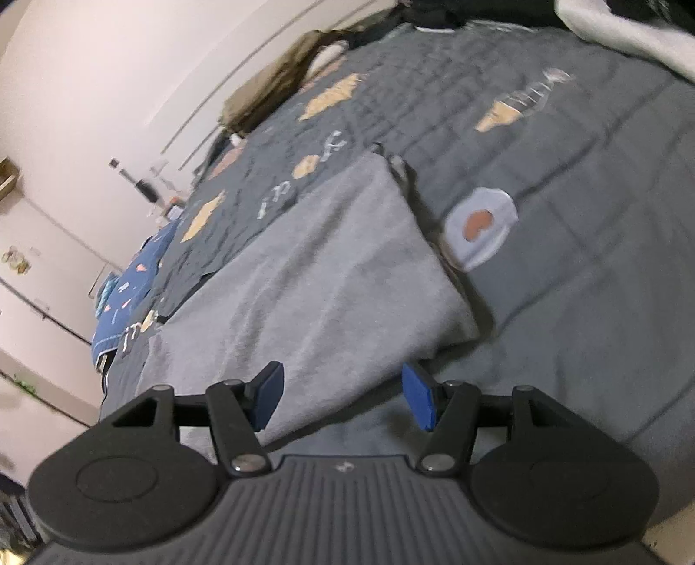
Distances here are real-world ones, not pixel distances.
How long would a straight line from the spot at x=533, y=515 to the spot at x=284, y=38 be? 190.1 cm
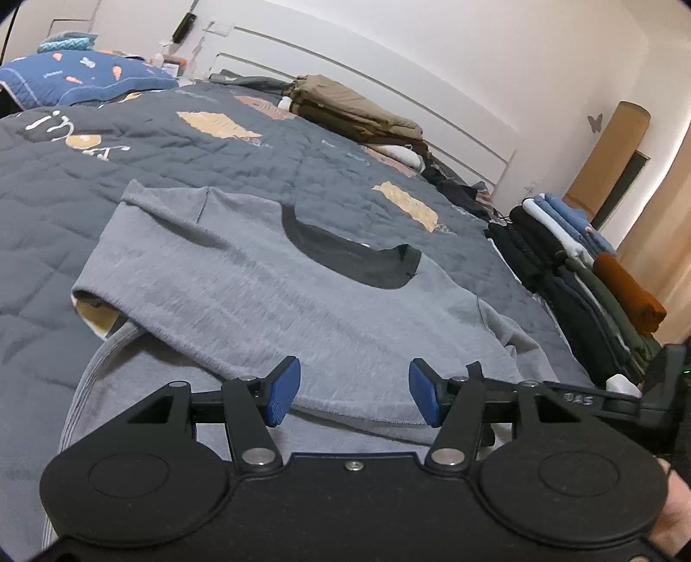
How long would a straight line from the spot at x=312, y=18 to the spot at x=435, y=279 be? 159.4 cm
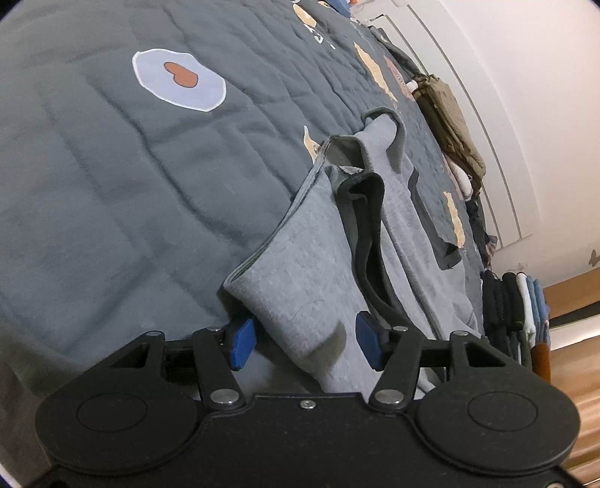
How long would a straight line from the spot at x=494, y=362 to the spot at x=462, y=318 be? 47.8 cm
